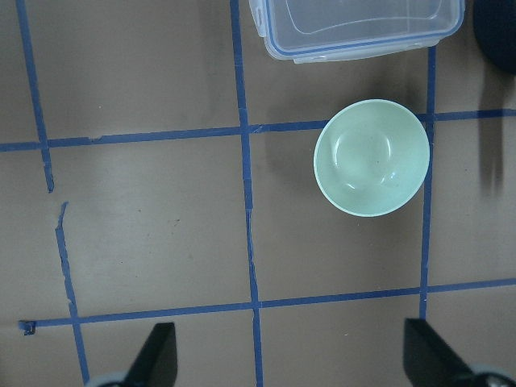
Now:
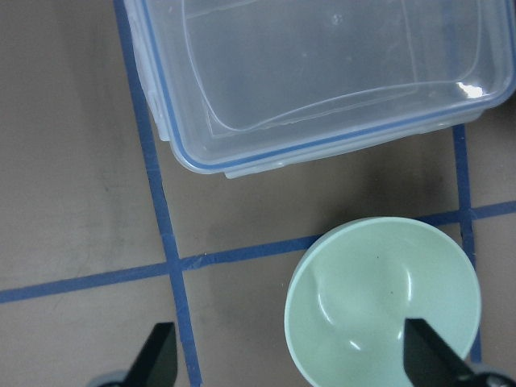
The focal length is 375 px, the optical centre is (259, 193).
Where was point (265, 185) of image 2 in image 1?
[306, 80]
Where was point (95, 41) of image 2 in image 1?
out of view
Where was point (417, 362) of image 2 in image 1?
on the gripper
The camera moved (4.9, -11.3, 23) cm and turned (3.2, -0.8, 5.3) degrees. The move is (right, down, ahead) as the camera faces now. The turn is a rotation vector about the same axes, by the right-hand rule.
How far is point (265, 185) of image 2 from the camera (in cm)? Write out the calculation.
In image 1: (306, 80)
Lens distortion: small
Corrected for the turn = (306, 80) rotated by (-3.2, 0.8, -5.3) degrees = (301, 98)
Disparity in y = 98 − 185 = -87 px
Pixels from centre = 98 − 193 = -95 px
Depth = (focal length × move down − pixels from centre × move ahead) ÷ disparity = (375 × (-11.3) − (-95) × 23) ÷ (-87) = (-4237.5 − (-2185)) ÷ (-87) = -2052.5 ÷ (-87) = 23.6 cm
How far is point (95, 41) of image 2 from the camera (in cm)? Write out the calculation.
In image 1: out of view, so can't triangulate
Depth ≈ 22.2 cm
